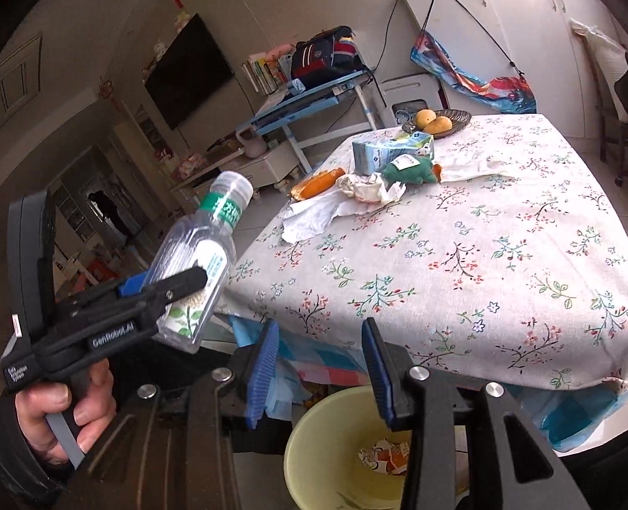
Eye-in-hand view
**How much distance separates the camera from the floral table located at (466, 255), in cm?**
19.5cm

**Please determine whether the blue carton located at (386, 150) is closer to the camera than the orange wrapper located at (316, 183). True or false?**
true

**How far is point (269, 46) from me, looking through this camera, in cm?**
129.4cm

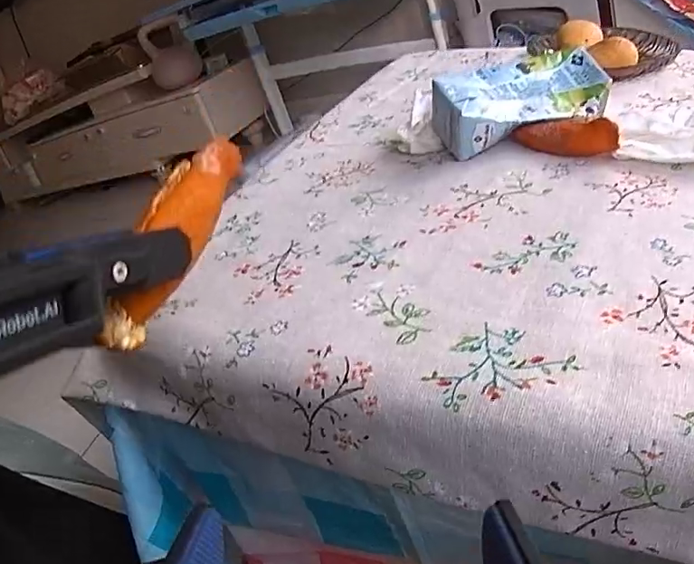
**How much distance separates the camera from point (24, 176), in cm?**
229.0cm

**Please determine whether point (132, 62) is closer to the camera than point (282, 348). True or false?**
false

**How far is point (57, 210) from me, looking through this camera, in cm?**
218.0cm

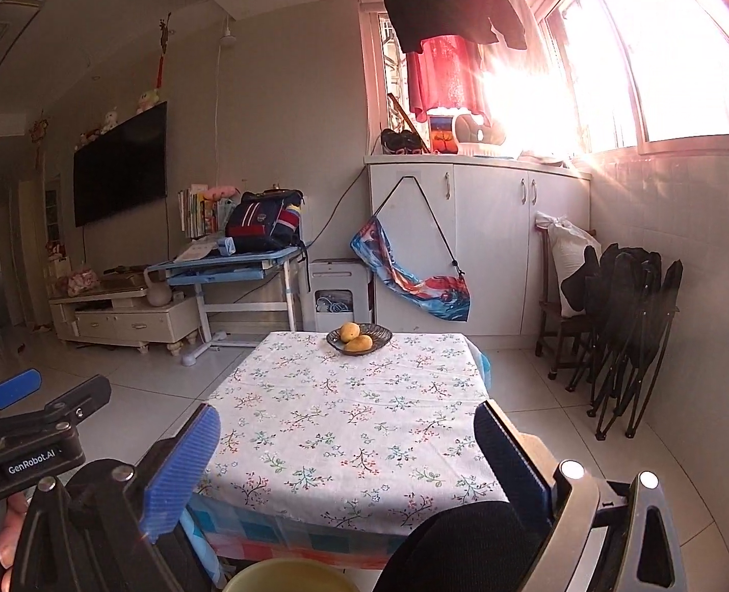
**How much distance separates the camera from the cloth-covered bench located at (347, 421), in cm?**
44.7cm

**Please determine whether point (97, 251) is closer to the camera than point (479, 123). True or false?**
false

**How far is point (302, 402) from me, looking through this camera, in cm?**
49.8cm

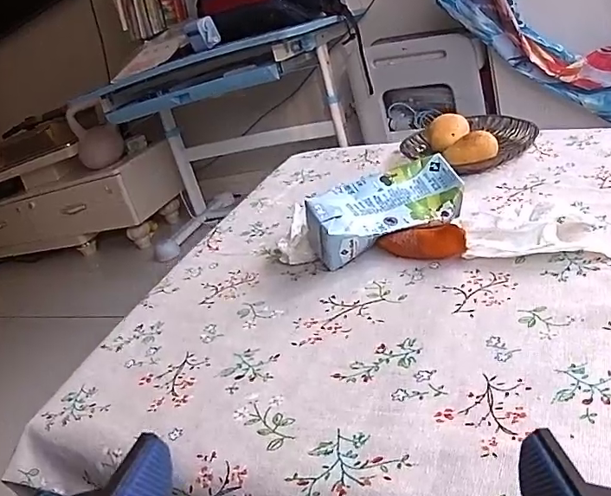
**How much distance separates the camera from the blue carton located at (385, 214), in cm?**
39.6cm

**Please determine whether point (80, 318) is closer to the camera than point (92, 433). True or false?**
false

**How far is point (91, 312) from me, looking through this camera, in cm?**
148.3cm

